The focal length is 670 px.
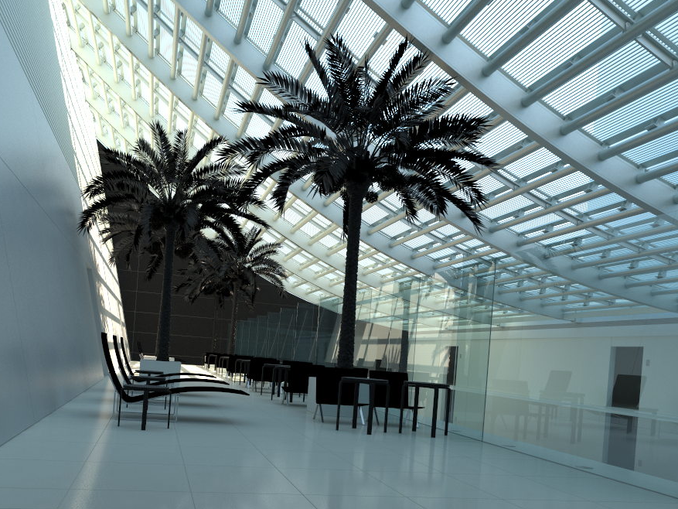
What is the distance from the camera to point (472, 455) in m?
7.81

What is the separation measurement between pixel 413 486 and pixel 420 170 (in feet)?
24.8

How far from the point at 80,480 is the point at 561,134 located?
11.6 m

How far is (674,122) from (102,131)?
113ft

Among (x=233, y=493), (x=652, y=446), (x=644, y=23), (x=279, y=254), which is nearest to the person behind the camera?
(x=233, y=493)

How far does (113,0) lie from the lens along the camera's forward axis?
23.6 meters

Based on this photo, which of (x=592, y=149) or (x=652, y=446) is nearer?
(x=652, y=446)

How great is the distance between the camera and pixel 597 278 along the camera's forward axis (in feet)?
24.6

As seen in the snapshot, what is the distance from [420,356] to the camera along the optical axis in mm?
12033

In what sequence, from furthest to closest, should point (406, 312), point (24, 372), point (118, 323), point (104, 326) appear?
point (118, 323) → point (104, 326) → point (406, 312) → point (24, 372)

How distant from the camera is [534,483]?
612cm

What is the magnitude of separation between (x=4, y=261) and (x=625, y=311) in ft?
22.2

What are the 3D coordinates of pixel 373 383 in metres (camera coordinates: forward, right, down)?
(9.38, 0.49, 1.81)

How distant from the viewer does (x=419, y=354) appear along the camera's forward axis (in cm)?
1208

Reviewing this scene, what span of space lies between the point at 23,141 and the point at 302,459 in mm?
7325

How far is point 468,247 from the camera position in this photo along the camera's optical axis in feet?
75.7

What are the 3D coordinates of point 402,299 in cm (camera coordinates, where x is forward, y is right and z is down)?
(1237, 116, 83)

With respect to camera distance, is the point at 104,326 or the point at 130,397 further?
the point at 104,326

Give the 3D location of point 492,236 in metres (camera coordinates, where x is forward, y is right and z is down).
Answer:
(19.81, 4.40, -0.49)

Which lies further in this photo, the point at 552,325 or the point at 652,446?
the point at 552,325

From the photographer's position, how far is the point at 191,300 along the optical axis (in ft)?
133

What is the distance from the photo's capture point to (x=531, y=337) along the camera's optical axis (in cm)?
859

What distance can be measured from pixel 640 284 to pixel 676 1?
4904mm
